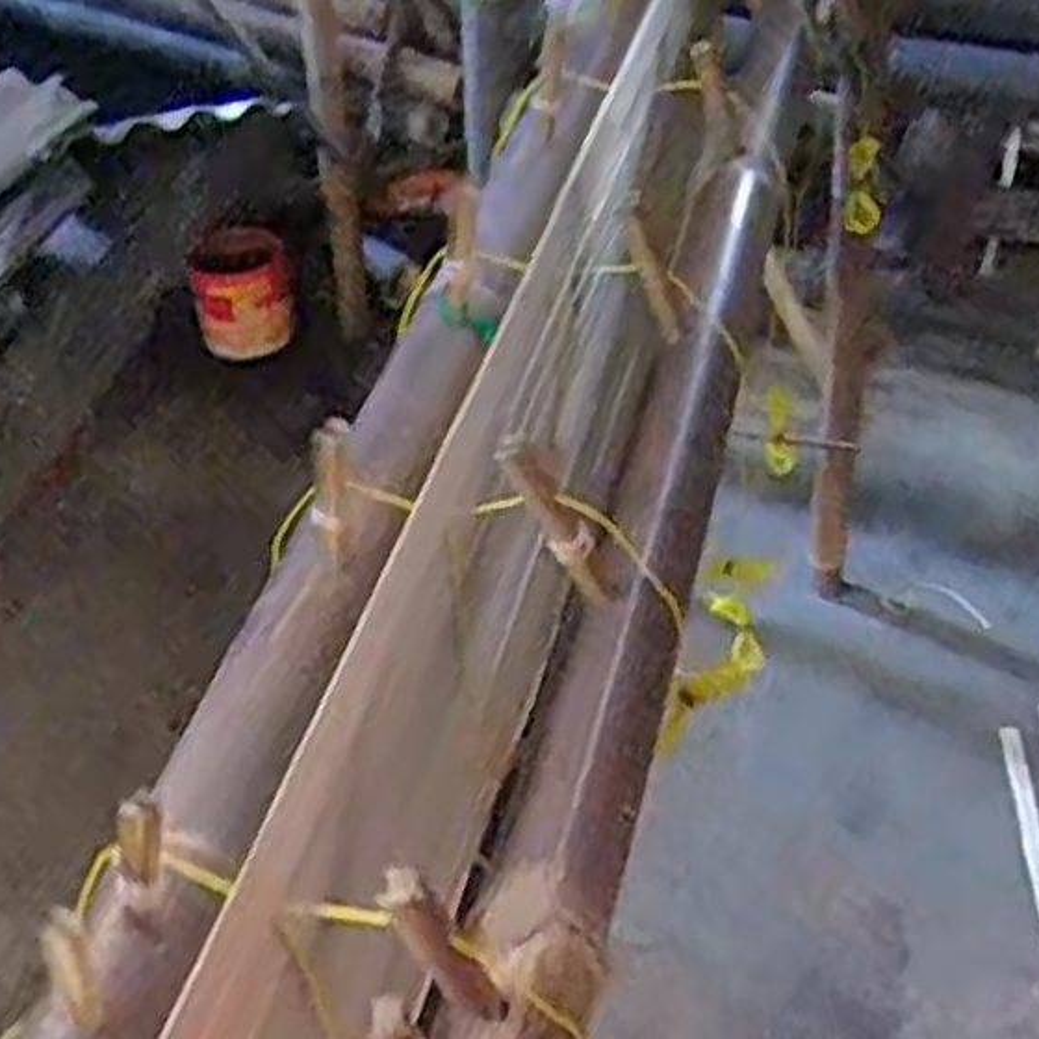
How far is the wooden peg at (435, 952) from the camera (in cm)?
40.8
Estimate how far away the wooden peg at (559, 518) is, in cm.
53.1
